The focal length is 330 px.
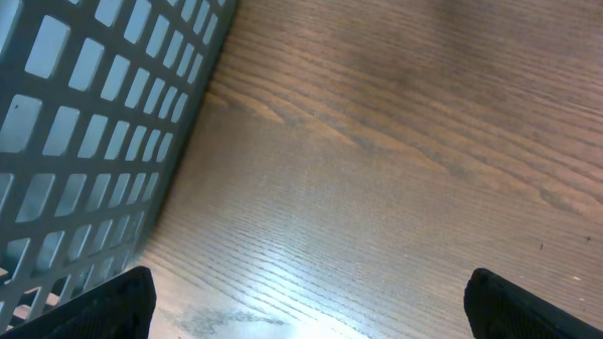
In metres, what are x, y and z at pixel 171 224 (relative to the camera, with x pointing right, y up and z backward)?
(-0.134, -0.057, -0.338)

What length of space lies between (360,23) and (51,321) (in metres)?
0.325

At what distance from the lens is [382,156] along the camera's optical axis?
0.309 metres

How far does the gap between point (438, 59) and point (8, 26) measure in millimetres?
304

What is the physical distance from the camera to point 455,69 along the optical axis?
0.302 meters

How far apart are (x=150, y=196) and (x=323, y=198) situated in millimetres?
159

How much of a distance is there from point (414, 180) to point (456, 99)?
0.280 feet

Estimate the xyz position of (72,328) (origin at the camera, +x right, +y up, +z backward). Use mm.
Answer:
(-47, -33, -68)

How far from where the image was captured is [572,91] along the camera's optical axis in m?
0.286

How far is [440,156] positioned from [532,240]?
4.29 inches

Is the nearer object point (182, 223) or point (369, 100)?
point (369, 100)

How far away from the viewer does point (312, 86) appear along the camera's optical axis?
323mm

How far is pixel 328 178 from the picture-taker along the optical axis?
0.316 m

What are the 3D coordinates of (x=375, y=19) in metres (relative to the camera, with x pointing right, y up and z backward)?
(0.072, 0.146, -0.316)

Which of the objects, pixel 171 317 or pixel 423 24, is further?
pixel 171 317

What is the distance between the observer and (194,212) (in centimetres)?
33.5

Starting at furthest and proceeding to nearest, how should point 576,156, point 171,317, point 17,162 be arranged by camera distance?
point 171,317
point 576,156
point 17,162

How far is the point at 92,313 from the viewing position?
0.073m

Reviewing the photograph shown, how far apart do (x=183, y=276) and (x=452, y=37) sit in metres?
0.352

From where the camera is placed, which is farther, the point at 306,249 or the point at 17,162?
the point at 306,249

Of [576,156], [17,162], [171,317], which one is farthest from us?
[171,317]

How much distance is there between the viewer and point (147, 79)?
223 millimetres

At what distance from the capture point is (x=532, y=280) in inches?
11.15
